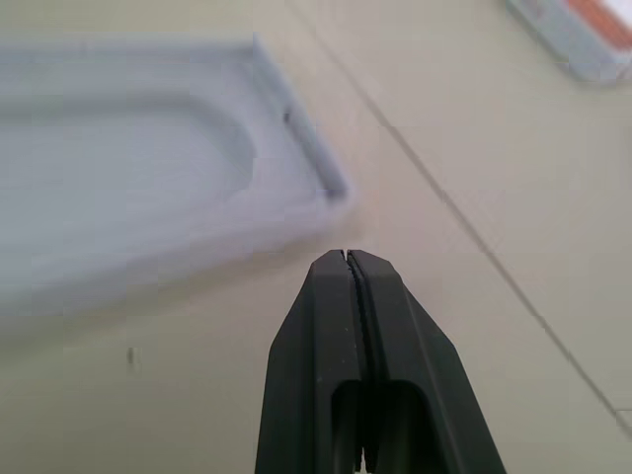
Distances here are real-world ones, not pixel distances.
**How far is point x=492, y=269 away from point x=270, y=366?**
The segment joining point x=492, y=269 and point x=270, y=366 has a length of 17.0 centimetres.

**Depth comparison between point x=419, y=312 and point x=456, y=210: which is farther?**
Of point x=419, y=312 and point x=456, y=210, the more remote from the camera is point x=456, y=210.

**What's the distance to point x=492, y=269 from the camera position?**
The z-distance from the camera to point x=492, y=269 is 20.1 centimetres.

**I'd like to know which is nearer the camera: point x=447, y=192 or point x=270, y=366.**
Between point x=447, y=192 and point x=270, y=366, the lens is nearest to point x=270, y=366.

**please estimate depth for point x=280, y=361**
From the look of it, point x=280, y=361 is 6.3 centimetres from the camera.

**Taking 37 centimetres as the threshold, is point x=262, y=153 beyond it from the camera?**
nope

